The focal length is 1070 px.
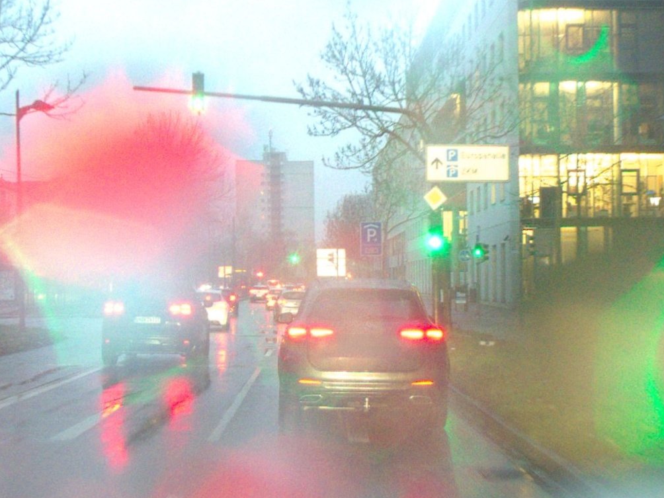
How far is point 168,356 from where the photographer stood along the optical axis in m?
20.1

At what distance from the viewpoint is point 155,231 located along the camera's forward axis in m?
20.0

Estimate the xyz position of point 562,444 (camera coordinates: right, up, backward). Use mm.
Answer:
(2031, -1647, -9289)

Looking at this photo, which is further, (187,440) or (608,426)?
(187,440)

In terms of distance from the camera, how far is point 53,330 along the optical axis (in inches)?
1232

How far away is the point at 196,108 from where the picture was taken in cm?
2462

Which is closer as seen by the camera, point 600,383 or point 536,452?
point 536,452

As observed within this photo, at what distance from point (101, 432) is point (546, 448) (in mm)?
4736

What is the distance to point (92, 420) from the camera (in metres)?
12.1

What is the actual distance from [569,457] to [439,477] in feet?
6.56

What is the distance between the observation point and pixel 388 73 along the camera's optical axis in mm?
24987

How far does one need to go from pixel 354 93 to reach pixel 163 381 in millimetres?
8555

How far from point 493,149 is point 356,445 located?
1536 cm

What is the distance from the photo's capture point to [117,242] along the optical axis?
20.0 m

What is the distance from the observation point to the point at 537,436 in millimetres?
10177

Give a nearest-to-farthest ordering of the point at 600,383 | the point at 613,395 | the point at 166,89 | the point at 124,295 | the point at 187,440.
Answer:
the point at 187,440 < the point at 613,395 < the point at 600,383 < the point at 124,295 < the point at 166,89

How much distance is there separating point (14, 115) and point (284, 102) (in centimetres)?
770

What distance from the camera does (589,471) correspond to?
7.96 m

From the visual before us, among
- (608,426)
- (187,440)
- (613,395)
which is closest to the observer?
(608,426)

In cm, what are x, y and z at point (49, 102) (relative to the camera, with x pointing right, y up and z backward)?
(-721, 357, -2783)

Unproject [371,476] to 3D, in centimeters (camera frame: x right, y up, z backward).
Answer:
(39, -214, -1048)

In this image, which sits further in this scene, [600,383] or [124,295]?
[124,295]

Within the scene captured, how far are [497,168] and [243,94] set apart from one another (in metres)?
6.13
